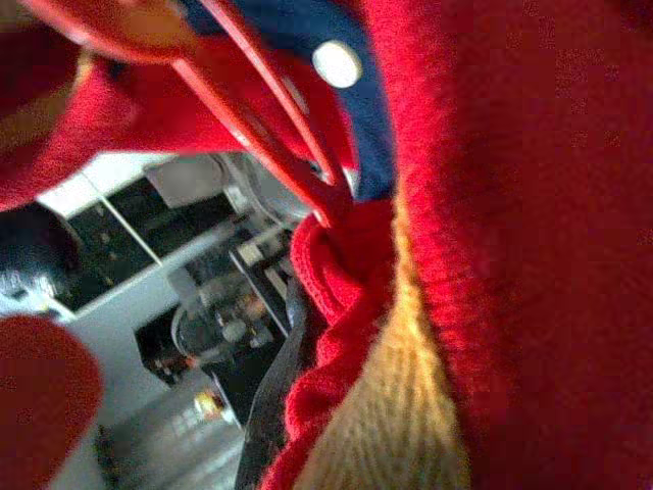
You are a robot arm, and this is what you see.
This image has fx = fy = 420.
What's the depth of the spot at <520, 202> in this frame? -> Roughly 7.0 cm.
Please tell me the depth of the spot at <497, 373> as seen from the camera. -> It's 6.0 cm away.
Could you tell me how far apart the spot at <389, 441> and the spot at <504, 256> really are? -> Around 3.2 cm.
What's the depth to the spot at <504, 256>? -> Roughly 6.3 cm.
